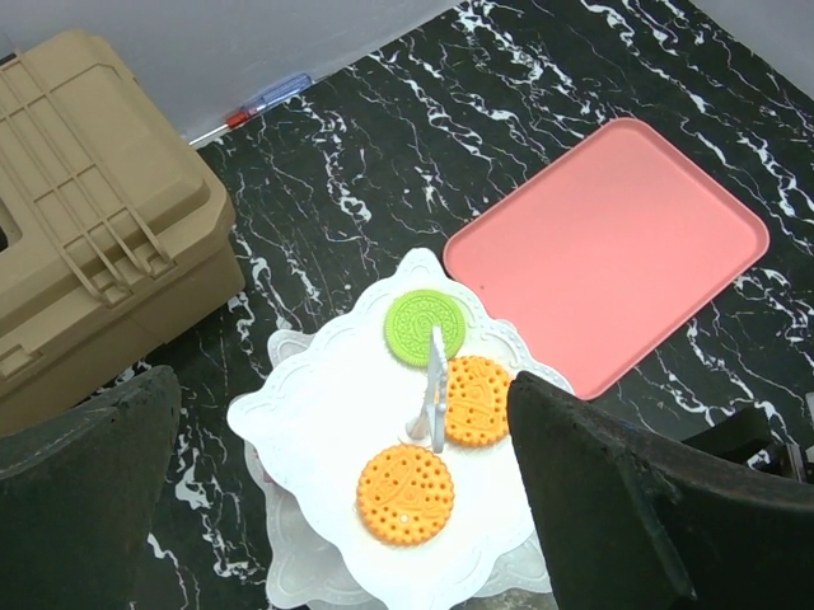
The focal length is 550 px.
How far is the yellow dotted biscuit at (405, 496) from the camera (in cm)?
26.1
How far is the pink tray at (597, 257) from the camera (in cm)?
59.3
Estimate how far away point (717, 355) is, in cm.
55.4
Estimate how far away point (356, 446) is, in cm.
28.3
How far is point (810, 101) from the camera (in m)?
0.654
